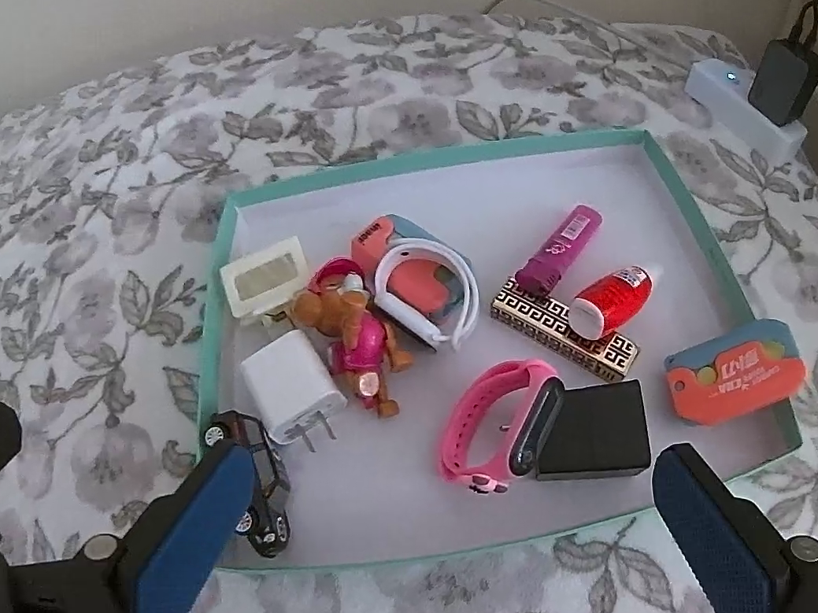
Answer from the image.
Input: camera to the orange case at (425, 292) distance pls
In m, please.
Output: 0.252
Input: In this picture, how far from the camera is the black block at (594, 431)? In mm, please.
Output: 201
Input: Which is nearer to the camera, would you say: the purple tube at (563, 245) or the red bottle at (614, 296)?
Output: red bottle
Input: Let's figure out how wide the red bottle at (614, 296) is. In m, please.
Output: 0.026
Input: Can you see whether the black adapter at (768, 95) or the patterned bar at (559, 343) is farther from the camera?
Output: black adapter
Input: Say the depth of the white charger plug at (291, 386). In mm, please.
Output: 222
